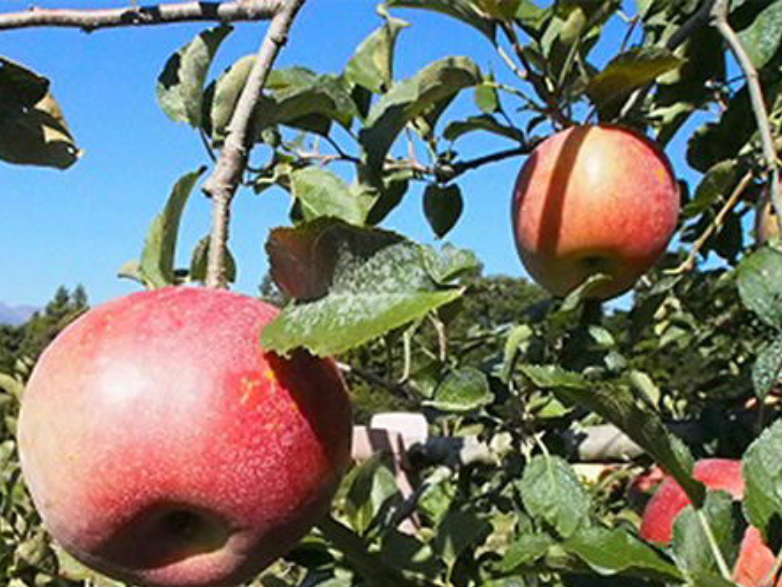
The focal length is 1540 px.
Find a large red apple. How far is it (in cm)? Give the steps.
Position in the image: (181, 439)
Edge pixels: (22, 425), (347, 453)
Size in the image = √((347 − 22)² + (453 − 425)²) = 326 px
True size ≈ 9.2 cm
Distance from the camera = focal length × true size ÷ size in the image = 1540 × 9.2 ÷ 326 = 43.5 cm
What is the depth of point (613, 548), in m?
0.439
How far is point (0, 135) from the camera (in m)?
0.524
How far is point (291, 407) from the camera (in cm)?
43.2
